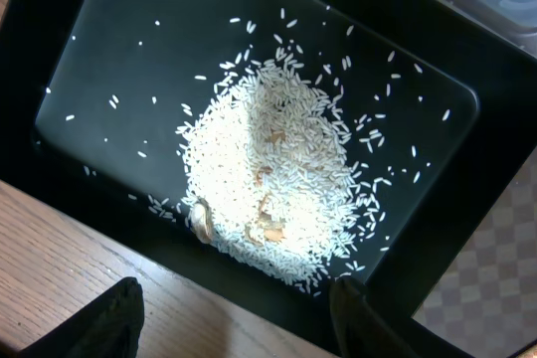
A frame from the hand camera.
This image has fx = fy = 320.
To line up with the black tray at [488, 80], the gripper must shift right.
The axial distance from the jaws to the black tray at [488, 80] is 119 mm.
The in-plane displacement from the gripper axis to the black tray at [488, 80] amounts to 146 mm to the right and 43 mm up.
